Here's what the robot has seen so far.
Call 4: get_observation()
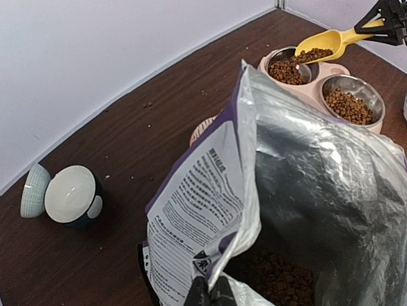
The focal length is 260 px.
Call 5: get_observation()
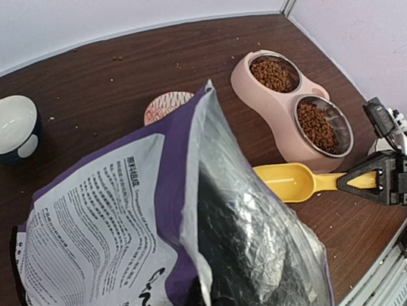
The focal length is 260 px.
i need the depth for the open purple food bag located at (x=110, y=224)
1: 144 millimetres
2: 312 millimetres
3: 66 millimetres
1: 144 millimetres
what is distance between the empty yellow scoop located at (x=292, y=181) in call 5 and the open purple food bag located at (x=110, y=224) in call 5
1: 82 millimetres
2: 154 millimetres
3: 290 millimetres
3: 290 millimetres
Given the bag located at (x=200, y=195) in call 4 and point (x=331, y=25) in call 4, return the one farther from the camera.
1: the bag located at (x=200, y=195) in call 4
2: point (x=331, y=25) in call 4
2: point (x=331, y=25) in call 4
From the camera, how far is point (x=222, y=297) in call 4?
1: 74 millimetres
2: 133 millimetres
1: 74 millimetres
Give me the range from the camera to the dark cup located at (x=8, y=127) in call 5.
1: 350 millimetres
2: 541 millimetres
1: 350 millimetres
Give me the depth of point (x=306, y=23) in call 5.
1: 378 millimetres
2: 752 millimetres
2: 752 millimetres
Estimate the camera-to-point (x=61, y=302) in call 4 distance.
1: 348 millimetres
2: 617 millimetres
1: 348 millimetres
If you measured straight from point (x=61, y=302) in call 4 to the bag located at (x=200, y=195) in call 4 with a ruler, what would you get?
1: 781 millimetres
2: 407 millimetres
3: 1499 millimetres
2: 407 millimetres
